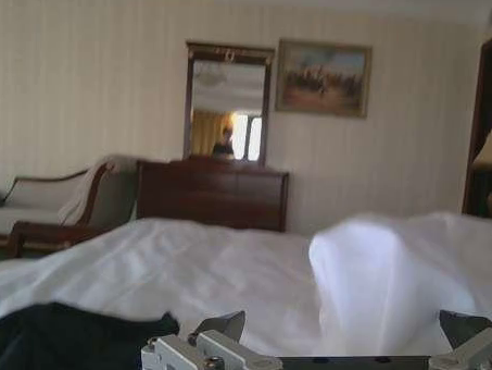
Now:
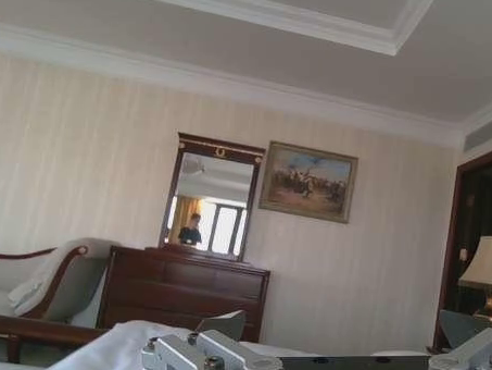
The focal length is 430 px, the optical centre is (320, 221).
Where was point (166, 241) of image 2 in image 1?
[190, 152]
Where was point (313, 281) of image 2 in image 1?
[335, 179]
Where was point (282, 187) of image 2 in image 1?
[296, 87]
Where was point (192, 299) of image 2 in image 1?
[218, 204]
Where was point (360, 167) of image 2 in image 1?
[374, 56]
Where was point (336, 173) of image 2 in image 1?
[350, 66]
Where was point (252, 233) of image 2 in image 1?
[270, 137]
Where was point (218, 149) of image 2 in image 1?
[227, 54]
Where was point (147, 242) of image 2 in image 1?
[172, 155]
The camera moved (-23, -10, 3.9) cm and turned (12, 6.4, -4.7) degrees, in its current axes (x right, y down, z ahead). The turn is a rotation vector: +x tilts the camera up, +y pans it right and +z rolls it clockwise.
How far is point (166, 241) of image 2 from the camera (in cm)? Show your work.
In image 1: (190, 152)
Lens distortion: small
Without the rotation = (190, 152) rotated by (-12, -6.4, 4.7) degrees = (140, 229)
Disparity in x = 140 − 166 = -26 px
Pixels from centre = 140 − 320 = -180 px
Depth = (focal length × move right − pixels from centre × move ahead) / disparity = (430 × (-23) − (-180) × 3.9) / (-26) = (-9890 − (-702)) / (-26) = -9188 / (-26) = 353.4 cm
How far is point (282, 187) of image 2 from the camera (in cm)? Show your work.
In image 1: (296, 87)
Lens distortion: small
Without the rotation = (296, 87) rotated by (-12, -6.4, 4.7) degrees = (256, 177)
Disparity in x = 256 − 282 = -26 px
Pixels from centre = 256 − 320 = -64 px
Depth = (focal length × move right − pixels from centre × move ahead) / disparity = (430 × (-23) − (-64) × 3.9) / (-26) = (-9890 − (-249.6)) / (-26) = -9640.4 / (-26) = 370.8 cm
